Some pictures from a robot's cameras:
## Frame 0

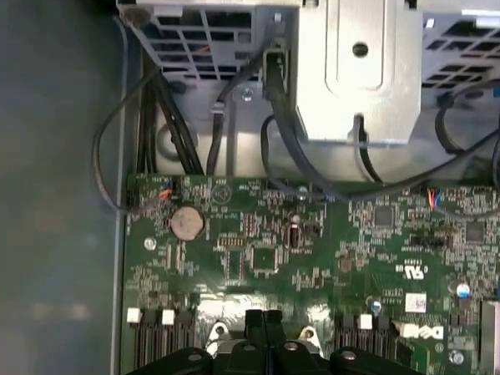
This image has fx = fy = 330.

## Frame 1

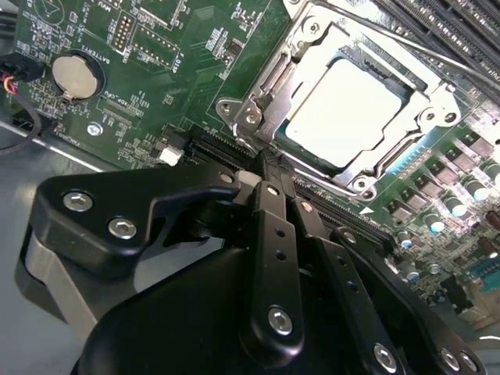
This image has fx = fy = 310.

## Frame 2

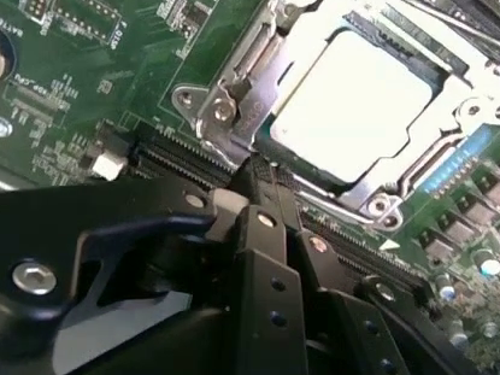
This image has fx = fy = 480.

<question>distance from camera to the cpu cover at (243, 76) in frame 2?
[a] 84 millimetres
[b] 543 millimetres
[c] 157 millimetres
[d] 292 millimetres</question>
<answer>c</answer>
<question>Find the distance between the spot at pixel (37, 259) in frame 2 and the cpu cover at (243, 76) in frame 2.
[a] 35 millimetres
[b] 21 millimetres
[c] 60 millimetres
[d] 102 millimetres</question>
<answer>d</answer>
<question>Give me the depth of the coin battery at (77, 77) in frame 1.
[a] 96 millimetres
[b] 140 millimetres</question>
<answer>b</answer>
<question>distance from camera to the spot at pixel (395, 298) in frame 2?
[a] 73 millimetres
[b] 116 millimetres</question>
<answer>b</answer>
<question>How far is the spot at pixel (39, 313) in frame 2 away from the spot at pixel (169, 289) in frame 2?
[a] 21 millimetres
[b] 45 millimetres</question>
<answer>b</answer>
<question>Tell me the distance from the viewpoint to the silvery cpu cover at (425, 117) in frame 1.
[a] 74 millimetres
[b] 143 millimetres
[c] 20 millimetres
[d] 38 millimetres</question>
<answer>b</answer>
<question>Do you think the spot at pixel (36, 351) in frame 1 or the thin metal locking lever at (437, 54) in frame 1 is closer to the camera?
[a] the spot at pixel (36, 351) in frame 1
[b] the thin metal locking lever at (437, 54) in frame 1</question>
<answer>b</answer>
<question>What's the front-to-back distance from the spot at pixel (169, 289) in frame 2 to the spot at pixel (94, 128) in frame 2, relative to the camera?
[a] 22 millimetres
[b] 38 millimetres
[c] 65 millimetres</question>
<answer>c</answer>
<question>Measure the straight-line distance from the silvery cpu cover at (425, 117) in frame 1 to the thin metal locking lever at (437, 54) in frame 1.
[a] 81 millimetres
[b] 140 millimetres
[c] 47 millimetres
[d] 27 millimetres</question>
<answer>d</answer>
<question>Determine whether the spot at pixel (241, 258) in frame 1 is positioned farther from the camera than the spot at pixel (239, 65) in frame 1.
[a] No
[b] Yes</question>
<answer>a</answer>
